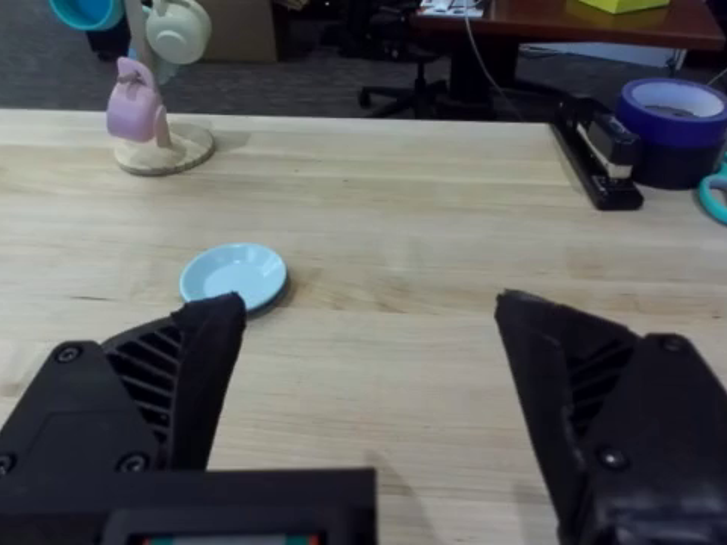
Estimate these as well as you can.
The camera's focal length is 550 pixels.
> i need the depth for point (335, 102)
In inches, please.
108.3 inches
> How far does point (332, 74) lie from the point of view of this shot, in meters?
3.023 meters
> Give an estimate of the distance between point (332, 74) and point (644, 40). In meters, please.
2.080 meters
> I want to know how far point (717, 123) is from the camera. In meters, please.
0.485 meters
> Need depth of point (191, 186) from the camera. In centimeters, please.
53.4 centimeters
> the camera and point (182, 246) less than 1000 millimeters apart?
yes
